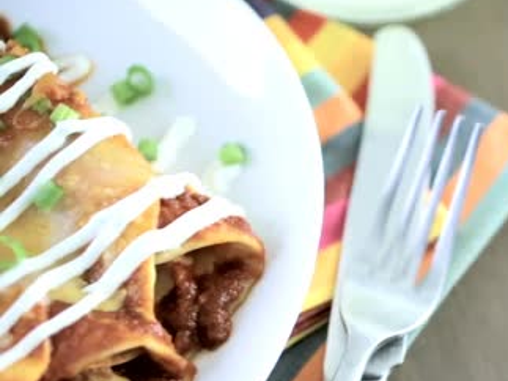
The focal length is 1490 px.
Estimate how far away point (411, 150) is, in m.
0.458
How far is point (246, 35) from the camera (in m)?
0.450
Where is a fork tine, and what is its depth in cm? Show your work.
Pixel: (430, 205)
Edges: (406, 274), (460, 117)
Apparent span = sqrt((460 - 406)^2 + (274 - 117)^2) = 166 px
Actual span ≈ 5.0 cm
Distance from the camera = focal length * actual span / apparent span = 1490 * 5.0 / 166 = 44.9 cm
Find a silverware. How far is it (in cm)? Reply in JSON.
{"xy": [378, 147], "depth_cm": 46.4}
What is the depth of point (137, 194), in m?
0.409
